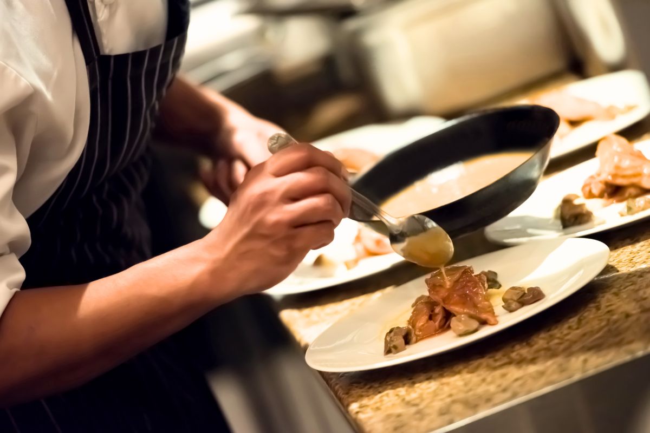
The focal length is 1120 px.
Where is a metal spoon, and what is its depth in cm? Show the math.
Position in the image: (400, 230)
Edge pixels: (270, 137), (449, 260)
Span in pixels = √((449 - 270)² + (260 - 137)²) = 217 px
Actual span ≈ 20.3 cm
Depth = focal length × actual span / span in pixels = 1120 × 20.3 / 217 = 104.8 cm
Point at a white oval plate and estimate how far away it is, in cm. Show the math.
Position in the image: (396, 303)
Edge pixels: (307, 361), (606, 249)
Span in pixels = √((606 - 307)² + (361 - 249)²) = 319 px
Actual span ≈ 28.4 cm
Depth = focal length × actual span / span in pixels = 1120 × 28.4 / 319 = 99.7 cm
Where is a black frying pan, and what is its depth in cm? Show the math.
Position in the image: (465, 148)
Edge pixels: (354, 216), (551, 138)
Span in pixels = √((551 - 354)² + (216 - 138)²) = 212 px
Actual span ≈ 23.1 cm
Depth = focal length × actual span / span in pixels = 1120 × 23.1 / 212 = 122.0 cm
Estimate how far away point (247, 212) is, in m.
1.011
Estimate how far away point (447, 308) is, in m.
0.972
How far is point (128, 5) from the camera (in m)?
1.112
